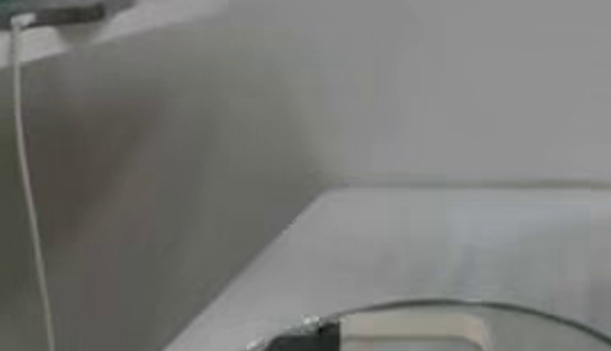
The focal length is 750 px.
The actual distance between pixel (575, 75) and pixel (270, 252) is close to 33 centimetres.
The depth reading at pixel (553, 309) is 49 centimetres.
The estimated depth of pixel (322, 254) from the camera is 63 centimetres.
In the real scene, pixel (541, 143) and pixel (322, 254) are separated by 25 centimetres, point to point.
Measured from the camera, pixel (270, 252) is 65 centimetres away.
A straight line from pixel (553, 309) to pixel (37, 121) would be 64 centimetres long.
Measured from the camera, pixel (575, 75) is 67 centimetres away.
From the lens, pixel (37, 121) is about 90 centimetres away.
